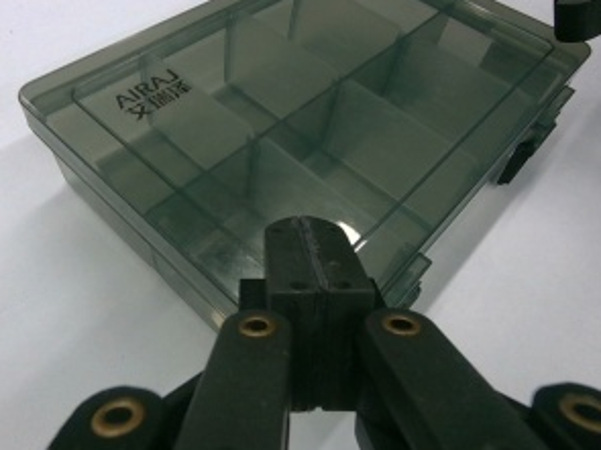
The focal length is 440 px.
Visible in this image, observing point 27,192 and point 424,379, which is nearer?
point 424,379

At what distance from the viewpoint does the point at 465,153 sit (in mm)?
158

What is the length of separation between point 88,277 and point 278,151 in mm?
84

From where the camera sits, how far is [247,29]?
0.632 feet

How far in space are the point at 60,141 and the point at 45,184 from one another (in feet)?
0.16

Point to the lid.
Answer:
[290, 110]

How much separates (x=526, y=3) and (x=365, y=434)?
0.35 meters

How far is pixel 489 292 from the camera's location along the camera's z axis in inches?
7.13

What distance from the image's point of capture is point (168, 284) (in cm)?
16.0

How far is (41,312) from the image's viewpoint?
0.15 meters

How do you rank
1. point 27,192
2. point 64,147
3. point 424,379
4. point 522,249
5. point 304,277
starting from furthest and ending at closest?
point 522,249 → point 27,192 → point 64,147 → point 304,277 → point 424,379

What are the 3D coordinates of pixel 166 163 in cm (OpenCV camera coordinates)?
(-4.3, -2.0, 13.9)

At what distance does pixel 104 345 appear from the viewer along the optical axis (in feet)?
0.47

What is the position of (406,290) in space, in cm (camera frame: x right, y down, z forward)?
(3.1, 1.9, 13.3)

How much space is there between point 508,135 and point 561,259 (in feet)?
0.21

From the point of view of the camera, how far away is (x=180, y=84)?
0.520 ft

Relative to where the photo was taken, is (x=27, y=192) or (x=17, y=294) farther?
(x=27, y=192)

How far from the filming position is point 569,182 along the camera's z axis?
0.23 metres
